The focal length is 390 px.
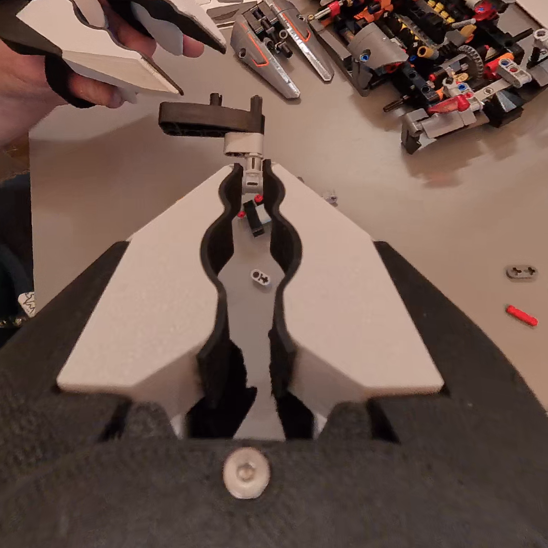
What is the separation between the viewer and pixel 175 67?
1.176ft

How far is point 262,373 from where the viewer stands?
0.887ft

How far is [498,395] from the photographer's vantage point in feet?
0.23

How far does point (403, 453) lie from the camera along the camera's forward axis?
0.06 metres

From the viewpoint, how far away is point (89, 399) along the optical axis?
0.213ft

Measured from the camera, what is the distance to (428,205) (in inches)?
10.70

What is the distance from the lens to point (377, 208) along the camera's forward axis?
27.9cm

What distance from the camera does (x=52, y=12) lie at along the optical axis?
0.586ft

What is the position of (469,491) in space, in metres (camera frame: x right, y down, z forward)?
(0.024, 0.025, 0.056)

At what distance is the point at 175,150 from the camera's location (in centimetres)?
33.2
